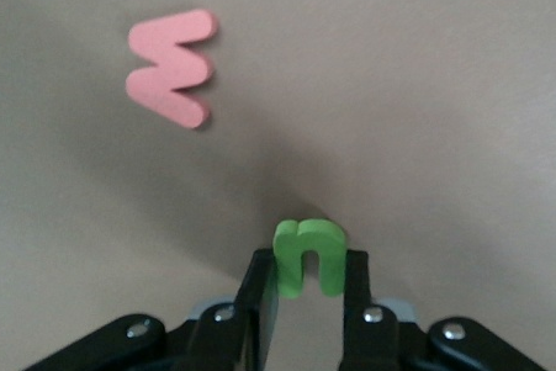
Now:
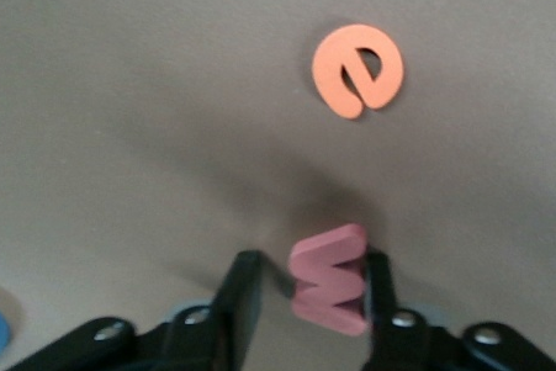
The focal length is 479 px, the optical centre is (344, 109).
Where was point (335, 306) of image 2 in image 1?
[171, 93]
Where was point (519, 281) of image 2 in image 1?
[364, 101]
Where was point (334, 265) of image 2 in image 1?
[176, 47]
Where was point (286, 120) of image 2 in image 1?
out of view
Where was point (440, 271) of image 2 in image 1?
[287, 78]
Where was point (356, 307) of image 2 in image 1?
[194, 98]
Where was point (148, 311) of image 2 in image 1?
out of view
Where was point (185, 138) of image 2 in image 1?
out of view
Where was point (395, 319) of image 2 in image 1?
on the gripper
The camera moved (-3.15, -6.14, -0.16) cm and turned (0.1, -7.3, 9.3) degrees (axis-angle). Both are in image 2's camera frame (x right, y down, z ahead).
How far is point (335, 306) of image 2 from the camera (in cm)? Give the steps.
In image 1: (171, 93)
Lens distortion: small
Corrected for the turn = (171, 93) rotated by (-0.1, 7.3, -9.3) degrees = (237, 117)
Parallax in y = 117 - 306 = -189 px
Pixels from centre = 117 - 109 = 8 px
Depth = (focal length · move down - pixels from centre · move ahead) / parallax = (479 · (-6.14) - 8 · (-0.16)) / (-189) = (-2941.06 - (-1.28)) / (-189) = -2939.78 / (-189) = 15.6 cm
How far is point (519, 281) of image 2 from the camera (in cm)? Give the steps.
In image 1: (364, 101)
Lens distortion: small
Corrected for the turn = (364, 101) rotated by (-0.1, 7.3, -9.3) degrees = (424, 94)
Parallax in y = 94 - 281 = -187 px
Pixels from centre = 94 - 109 = -15 px
Depth = (focal length · move down - pixels from centre · move ahead) / parallax = (479 · (-6.14) - (-15) · (-0.16)) / (-187) = (-2941.06 - 2.4) / (-187) = -2943.46 / (-187) = 15.7 cm
